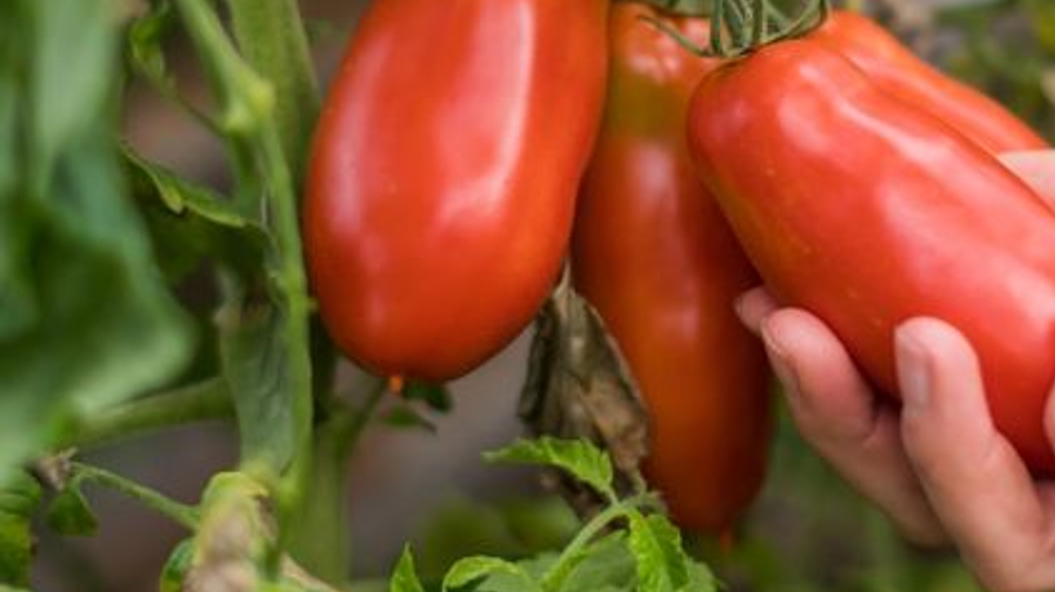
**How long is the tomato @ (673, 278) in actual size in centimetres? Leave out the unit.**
11.2

